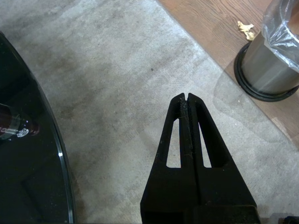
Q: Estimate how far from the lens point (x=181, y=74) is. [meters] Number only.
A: 0.761
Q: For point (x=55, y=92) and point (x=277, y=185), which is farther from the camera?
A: point (x=55, y=92)
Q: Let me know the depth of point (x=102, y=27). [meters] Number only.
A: 0.840
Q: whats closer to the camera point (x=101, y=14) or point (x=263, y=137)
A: point (x=263, y=137)
